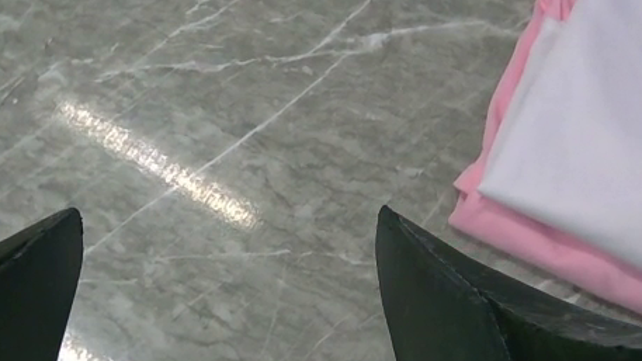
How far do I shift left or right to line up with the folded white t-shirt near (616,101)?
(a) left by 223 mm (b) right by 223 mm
b
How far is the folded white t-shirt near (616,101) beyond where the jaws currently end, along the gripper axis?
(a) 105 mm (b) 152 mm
b
